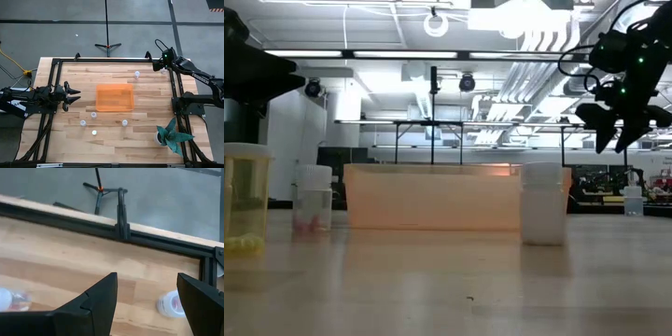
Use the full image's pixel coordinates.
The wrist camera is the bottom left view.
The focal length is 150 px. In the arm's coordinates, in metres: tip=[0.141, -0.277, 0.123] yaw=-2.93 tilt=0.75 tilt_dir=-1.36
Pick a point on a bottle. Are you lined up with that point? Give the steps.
Bottle: at (172, 304)
Where the gripper would land if lowered vertically: (141, 297)
Offset right in the picture ≈ 0.034 m
Offset up in the picture ≈ -0.012 m
Picture right, in the arm's axes = (cos(yaw), sin(yaw)) = (cos(-2.93), sin(-2.93)) = (-0.978, -0.210)
Picture up, in the arm's axes = (-sin(yaw), cos(yaw)) = (0.210, -0.978)
Move = offset right · picture right + offset up · picture up = 0.034 · (-0.978, -0.210) + (-0.012) · (0.210, -0.978) = (-0.036, 0.005) m
Goal = tip + move = (0.141, -0.277) + (-0.036, 0.005) = (0.105, -0.272) m
Length of the move = √((-0.036)² + 0.005²) = 0.036 m
Lined up (within 0.02 m)? 0.036 ≥ 0.02, so no
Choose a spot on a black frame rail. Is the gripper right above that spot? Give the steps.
Black frame rail: at (160, 242)
Where the gripper would land if lowered vertically: (141, 297)
Offset right in the picture ≈ 0.033 m
Offset up in the picture ≈ 0.089 m
Picture right, in the arm's axes = (cos(yaw), sin(yaw)) = (cos(-2.93), sin(-2.93)) = (-0.978, -0.210)
Picture up, in the arm's axes = (-sin(yaw), cos(yaw)) = (0.210, -0.978)
Move = offset right · picture right + offset up · picture up = 0.033 · (-0.978, -0.210) + 0.089 · (0.210, -0.978) = (-0.014, -0.094) m
Goal = tip + move = (0.141, -0.277) + (-0.014, -0.094) = (0.127, -0.371) m
Length of the move = √((-0.014)² + (-0.094)²) = 0.095 m
Lined up (within 0.02 m)? 0.095 ≥ 0.02, so no
